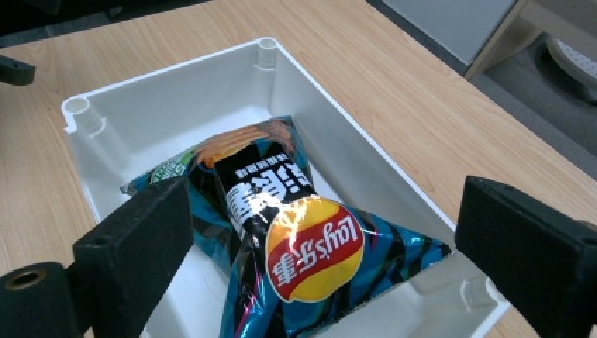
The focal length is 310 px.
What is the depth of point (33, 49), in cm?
36.4
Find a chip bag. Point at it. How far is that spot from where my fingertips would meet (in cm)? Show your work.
Where the fingertips would meet: at (322, 186), depth ≈ 11.2 cm
Chip bag: at (282, 238), depth ≈ 16.1 cm
Forward = object depth - fingertip depth = 16.1 - 11.2 = 4.9 cm
Right of the fingertips ≈ -1.7 cm
Down from the fingertips ≈ 3.0 cm
Distance = sqrt(forward^2 + right^2 + down^2) = sqrt(4.9^2 + (-1.7)^2 + 3.0^2) = 6.0 cm
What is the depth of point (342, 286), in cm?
17.1
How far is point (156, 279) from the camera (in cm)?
7.5
